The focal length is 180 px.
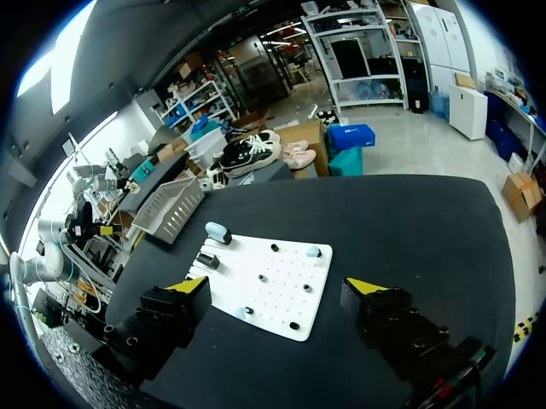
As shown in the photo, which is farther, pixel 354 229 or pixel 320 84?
pixel 320 84

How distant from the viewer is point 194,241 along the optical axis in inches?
17.85

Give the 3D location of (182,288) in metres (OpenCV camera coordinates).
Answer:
(-0.050, 0.040, 0.081)

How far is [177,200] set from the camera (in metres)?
0.50

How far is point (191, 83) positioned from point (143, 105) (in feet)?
6.59

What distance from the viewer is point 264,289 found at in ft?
0.91

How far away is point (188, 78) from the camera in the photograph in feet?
8.69

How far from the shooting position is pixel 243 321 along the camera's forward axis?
0.26m

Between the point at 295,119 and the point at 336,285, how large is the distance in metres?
3.12

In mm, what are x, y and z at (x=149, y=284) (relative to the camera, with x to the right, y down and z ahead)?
(-383, 212, 414)

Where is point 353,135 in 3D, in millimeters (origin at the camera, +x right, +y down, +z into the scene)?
(551, -567, 1119)

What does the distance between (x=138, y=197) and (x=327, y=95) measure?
156.73 inches

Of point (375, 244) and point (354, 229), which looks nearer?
point (375, 244)

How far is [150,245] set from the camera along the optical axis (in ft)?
1.83

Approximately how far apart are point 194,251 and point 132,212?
117.9 centimetres

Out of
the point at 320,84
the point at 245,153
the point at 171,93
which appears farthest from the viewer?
the point at 320,84

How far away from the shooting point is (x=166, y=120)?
3799 mm

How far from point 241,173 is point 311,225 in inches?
22.83

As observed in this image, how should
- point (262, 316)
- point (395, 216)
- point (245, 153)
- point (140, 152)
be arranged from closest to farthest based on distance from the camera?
point (262, 316) → point (395, 216) → point (245, 153) → point (140, 152)

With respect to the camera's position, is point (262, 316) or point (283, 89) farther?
point (283, 89)

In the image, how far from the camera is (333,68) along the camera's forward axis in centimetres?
200.8

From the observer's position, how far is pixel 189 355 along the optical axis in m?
0.23

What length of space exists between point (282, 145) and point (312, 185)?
74.4 cm
